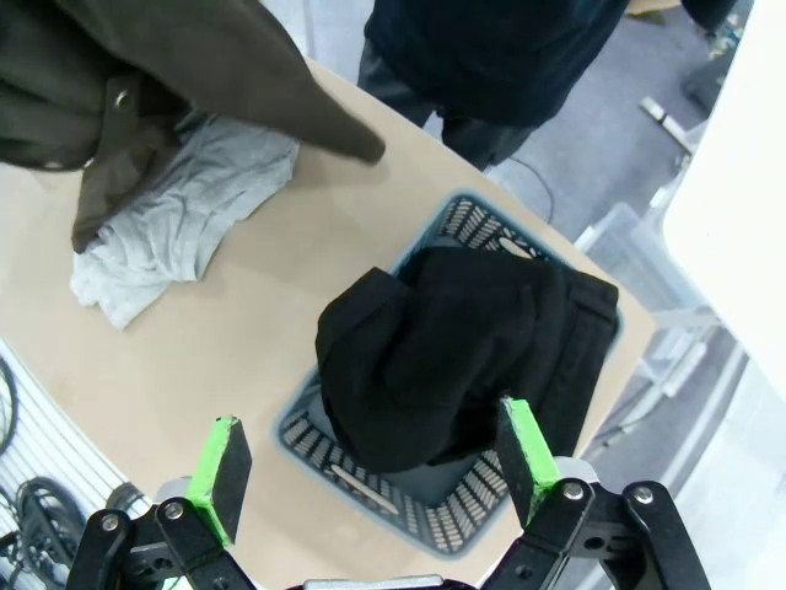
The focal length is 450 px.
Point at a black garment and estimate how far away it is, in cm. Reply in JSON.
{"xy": [421, 347], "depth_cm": 35.7}
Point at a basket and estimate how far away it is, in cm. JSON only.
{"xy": [440, 504], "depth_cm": 49.8}
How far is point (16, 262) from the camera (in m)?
0.499
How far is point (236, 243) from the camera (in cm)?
52.0
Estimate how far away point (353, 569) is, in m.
0.493
